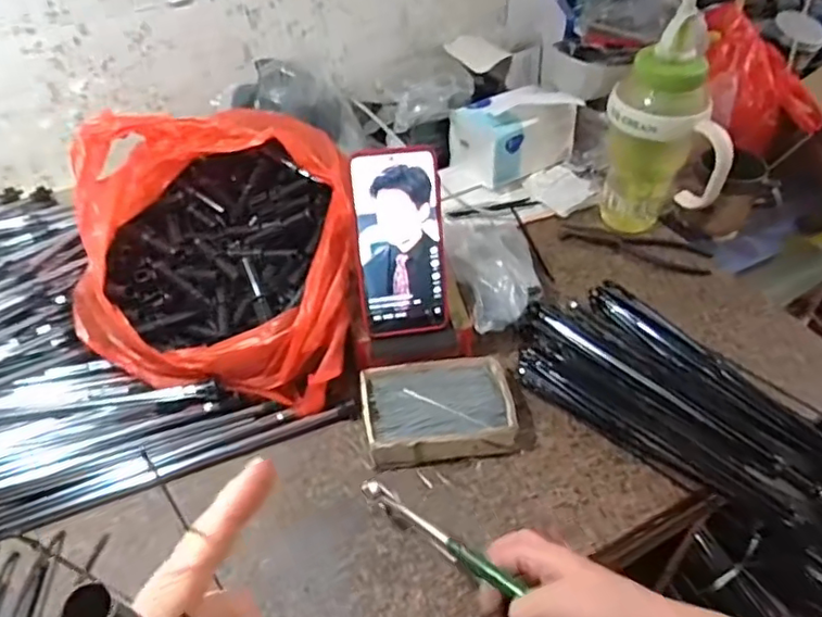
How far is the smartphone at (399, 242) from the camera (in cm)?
56.2
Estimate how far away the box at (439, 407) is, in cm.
56.8
